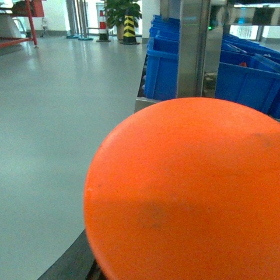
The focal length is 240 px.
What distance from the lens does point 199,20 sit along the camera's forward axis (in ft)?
1.965

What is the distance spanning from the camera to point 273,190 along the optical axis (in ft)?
0.203

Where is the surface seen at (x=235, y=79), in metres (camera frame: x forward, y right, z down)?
(0.761, 0.315, -0.202)

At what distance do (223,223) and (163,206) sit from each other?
0.64 inches

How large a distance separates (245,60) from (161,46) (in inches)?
14.99

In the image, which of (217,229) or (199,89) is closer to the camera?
(217,229)

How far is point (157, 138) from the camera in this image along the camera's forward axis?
0.074m

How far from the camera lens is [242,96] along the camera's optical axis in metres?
0.792

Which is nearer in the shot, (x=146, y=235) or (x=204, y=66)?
(x=146, y=235)

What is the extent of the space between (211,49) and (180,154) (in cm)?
59.1

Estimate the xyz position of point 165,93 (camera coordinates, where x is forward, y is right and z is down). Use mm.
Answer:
(811, 88, -160)

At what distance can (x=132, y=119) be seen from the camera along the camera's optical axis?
84 millimetres

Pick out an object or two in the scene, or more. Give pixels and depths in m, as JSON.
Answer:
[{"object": "capacitor", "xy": [212, 193], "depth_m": 0.062}]

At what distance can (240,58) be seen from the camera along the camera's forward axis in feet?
3.375

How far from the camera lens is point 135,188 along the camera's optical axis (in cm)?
6.6

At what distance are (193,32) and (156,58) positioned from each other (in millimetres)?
166

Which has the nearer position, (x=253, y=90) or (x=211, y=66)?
(x=211, y=66)

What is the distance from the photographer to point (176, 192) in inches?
2.49
